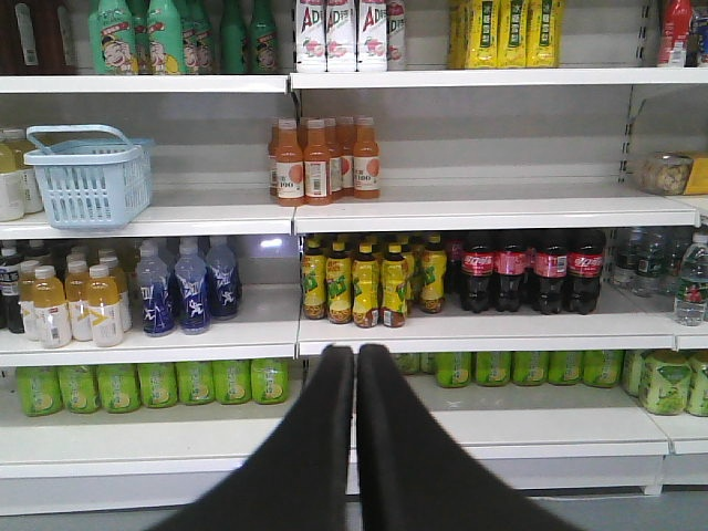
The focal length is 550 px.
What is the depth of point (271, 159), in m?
1.364
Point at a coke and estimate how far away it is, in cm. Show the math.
Location: (586, 259)
Opposite edges: (567, 269), (600, 273)
Size in the image = sqrt((600 - 567)^2 + (273 - 269)^2) = 33 px
Actual size: about 7.8 cm
Distance = focal length * actual size / size in the image = 550 * 7.8 / 33 = 130.0 cm
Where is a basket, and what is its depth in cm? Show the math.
Location: (94, 181)
Opposite edges: (37, 177), (151, 177)
Size in the image = 151 - 37 = 114 px
Actual size: about 23.9 cm
Distance = focal length * actual size / size in the image = 550 * 23.9 / 114 = 115.3 cm
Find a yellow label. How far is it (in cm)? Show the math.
Location: (510, 30)
Opposite edges: (499, 33), (526, 34)
Size in the image = sqrt((526 - 499)^2 + (34 - 33)^2) = 27 px
Actual size: about 5.5 cm
Distance = focal length * actual size / size in the image = 550 * 5.5 / 27 = 112.0 cm
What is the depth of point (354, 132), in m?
1.348
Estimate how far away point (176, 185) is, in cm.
147.8
